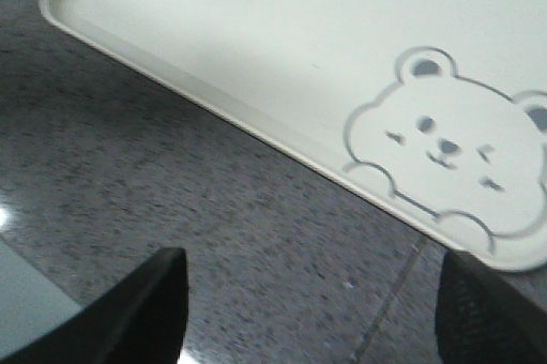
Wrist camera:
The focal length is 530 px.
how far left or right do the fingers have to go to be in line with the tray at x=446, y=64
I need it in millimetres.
right 82 mm
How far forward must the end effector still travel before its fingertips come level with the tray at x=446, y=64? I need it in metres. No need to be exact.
about 0.22 m
